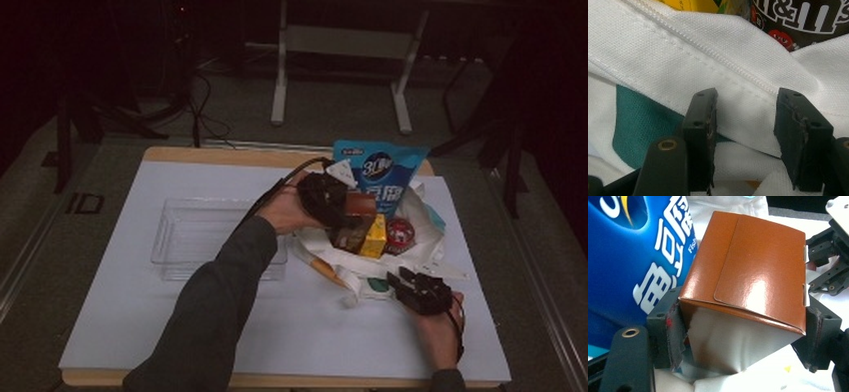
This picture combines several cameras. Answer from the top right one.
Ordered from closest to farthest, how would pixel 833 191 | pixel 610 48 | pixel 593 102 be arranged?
pixel 833 191 < pixel 610 48 < pixel 593 102

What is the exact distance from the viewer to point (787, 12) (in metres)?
0.11

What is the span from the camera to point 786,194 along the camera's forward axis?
7.8cm

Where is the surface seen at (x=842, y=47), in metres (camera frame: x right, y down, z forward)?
(0.056, -0.023, 0.104)

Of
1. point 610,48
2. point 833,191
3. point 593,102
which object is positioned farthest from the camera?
point 593,102

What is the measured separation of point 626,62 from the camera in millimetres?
101

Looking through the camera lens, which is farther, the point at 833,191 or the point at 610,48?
the point at 610,48

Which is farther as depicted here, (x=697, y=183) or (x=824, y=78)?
(x=824, y=78)

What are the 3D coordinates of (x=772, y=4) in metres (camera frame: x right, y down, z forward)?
(0.025, -0.044, 0.108)

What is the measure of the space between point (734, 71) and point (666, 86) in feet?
0.10

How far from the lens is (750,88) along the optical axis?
4.15 inches

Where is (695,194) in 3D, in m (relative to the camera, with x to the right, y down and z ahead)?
(-0.010, 0.043, 0.104)

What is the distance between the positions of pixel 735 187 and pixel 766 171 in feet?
0.06

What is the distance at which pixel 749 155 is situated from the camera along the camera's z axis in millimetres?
105

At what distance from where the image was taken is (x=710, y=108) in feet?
0.26

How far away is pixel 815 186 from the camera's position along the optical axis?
2.80 inches

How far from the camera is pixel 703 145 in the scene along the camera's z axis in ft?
0.23

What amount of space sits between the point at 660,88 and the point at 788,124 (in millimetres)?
58

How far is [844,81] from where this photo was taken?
0.351 ft

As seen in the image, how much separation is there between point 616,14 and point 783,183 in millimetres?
93

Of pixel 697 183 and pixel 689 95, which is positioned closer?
pixel 697 183

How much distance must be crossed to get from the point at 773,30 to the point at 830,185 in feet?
0.27

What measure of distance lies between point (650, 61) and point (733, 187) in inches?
2.63
